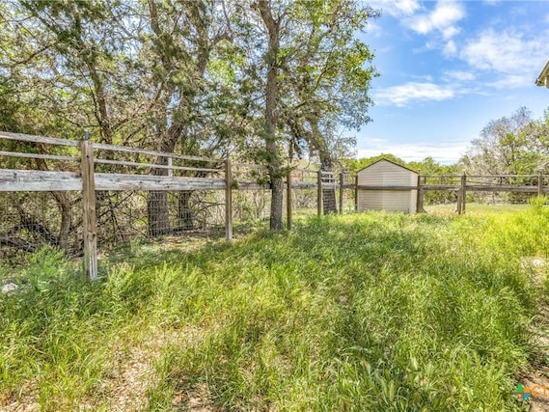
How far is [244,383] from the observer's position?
174cm

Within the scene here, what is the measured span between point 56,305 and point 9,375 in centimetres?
85

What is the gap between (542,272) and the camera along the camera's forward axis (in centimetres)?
345

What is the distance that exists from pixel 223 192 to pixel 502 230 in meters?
6.26

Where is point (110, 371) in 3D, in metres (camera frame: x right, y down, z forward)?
(-1.05, 1.07, 1.91)

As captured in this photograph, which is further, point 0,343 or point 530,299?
point 530,299

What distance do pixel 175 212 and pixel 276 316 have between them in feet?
16.3

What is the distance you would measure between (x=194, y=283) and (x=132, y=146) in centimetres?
504

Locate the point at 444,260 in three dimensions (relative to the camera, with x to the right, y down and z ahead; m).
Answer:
(2.41, 0.77, 3.99)

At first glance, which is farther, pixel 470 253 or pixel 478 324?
pixel 470 253

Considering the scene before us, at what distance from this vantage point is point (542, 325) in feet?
7.50

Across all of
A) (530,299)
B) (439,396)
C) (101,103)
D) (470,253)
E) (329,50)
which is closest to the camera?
(439,396)

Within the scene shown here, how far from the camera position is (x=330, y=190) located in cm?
1187

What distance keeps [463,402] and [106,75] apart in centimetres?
679

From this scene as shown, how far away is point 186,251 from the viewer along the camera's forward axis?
5.16 metres

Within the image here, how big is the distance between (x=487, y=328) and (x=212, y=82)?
22.3ft

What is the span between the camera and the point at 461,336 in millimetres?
2082

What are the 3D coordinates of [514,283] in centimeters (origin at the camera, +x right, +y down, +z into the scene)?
(258, 83, 299)

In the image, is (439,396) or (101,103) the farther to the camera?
(101,103)

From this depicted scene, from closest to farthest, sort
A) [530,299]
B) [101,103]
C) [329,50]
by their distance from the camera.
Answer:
[530,299]
[101,103]
[329,50]

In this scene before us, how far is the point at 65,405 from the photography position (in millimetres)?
1596

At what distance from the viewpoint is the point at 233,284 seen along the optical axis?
326cm

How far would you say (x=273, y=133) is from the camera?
6738 millimetres
